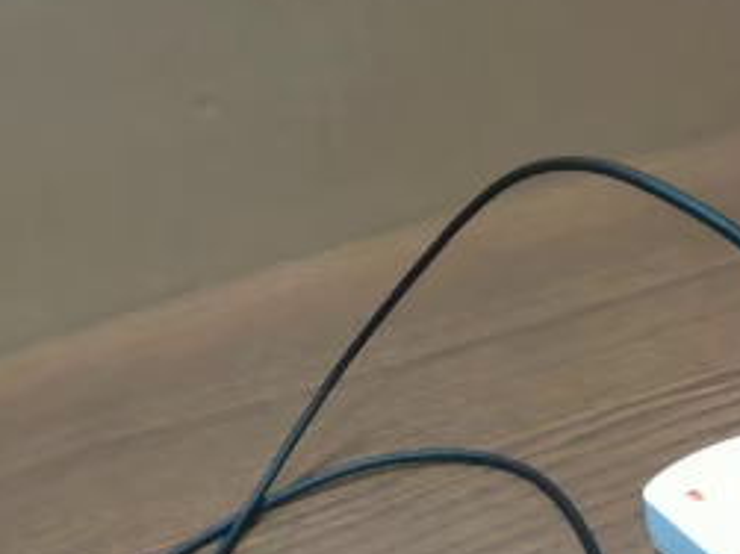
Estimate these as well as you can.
The camera sees the spot at (467, 511) at a depth of 38 centimeters.
In this image, the depth of the spot at (561, 523) is roughly 36 centimeters.
Between the spot at (573, 381) and the spot at (405, 296), the one closer to the camera is the spot at (573, 381).
The spot at (487, 60) is at a depth of 61 centimeters.
Straight-line distance, the spot at (487, 60) to the spot at (561, 523): 34 centimeters.
In camera coordinates, the spot at (535, 266) has a depth of 54 centimeters.
Measured point to point, the spot at (535, 266) and the spot at (405, 296) are 7 centimeters apart.
